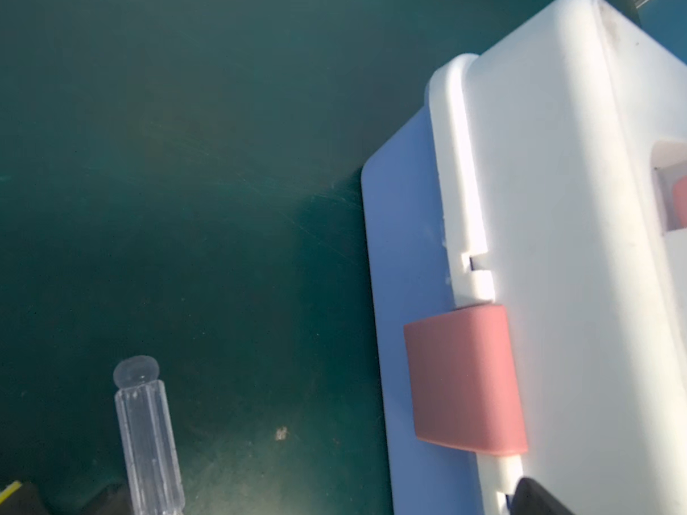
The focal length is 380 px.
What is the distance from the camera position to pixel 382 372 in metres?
0.194

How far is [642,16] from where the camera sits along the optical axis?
0.585 m

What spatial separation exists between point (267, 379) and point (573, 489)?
0.119 metres

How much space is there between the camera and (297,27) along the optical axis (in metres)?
0.228

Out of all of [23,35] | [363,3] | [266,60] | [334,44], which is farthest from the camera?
[363,3]

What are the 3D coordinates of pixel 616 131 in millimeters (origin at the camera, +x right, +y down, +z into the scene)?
(81, -35, 121)

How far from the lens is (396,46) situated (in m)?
0.274

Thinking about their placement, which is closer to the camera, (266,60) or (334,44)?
(266,60)

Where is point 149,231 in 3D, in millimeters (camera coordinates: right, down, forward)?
(-84, -10, 158)

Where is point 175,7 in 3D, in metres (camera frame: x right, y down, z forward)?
(-0.085, -0.117, 0.189)

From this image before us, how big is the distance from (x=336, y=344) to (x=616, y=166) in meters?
0.132

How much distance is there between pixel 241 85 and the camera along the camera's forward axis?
199 mm

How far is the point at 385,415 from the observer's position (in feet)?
0.657

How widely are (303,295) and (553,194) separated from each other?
114 mm

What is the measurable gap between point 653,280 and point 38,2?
0.801 ft

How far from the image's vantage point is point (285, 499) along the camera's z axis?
0.164 metres

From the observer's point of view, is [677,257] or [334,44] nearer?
[677,257]

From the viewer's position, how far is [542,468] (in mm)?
127

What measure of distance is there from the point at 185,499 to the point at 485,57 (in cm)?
19.7

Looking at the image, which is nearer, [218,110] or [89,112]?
[89,112]

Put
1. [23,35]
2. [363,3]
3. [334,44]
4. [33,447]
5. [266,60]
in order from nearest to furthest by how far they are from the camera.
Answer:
[33,447]
[23,35]
[266,60]
[334,44]
[363,3]

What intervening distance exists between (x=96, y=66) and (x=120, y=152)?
0.038 metres

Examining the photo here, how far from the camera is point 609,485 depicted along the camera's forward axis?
113 mm
